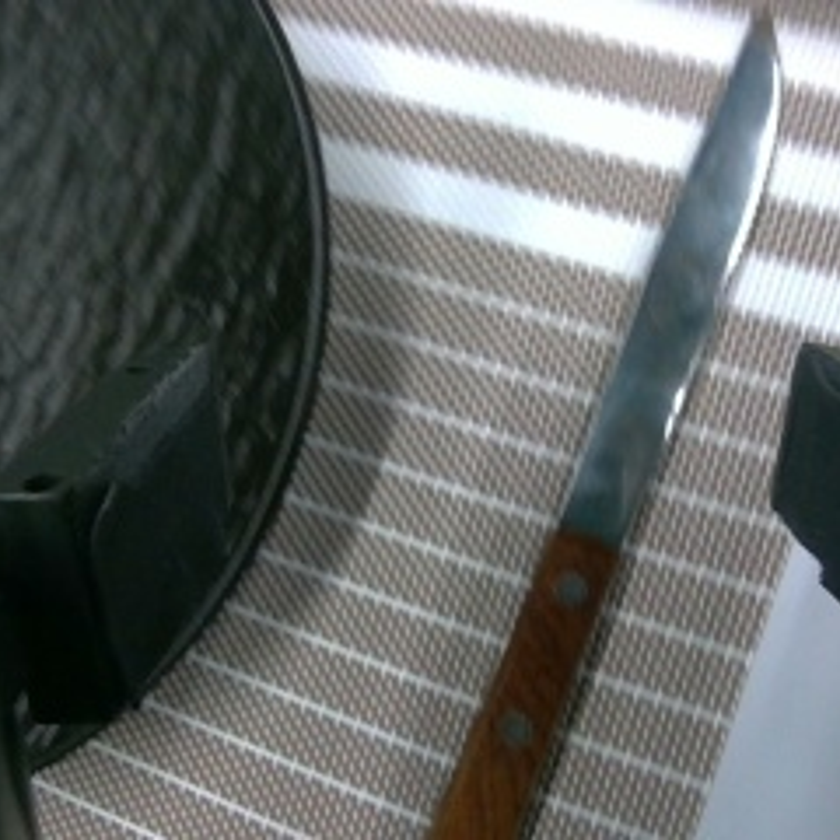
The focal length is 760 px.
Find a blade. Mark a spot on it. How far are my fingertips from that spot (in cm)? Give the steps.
Where the fingertips would meet: at (516, 433), depth ≈ 11.2 cm
Blade: at (708, 229), depth ≈ 14.7 cm
Forward = object depth − fingertip depth = 14.7 − 11.2 = 3.5 cm
Right of the fingertips ≈ 4.0 cm
Down from the fingertips ≈ -3.9 cm
Distance = √(forward² + right² + down²) = √(3.5² + 4.0² + (-3.9)²) = 6.6 cm
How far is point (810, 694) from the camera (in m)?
0.14
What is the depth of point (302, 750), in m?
0.15
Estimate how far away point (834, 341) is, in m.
0.14
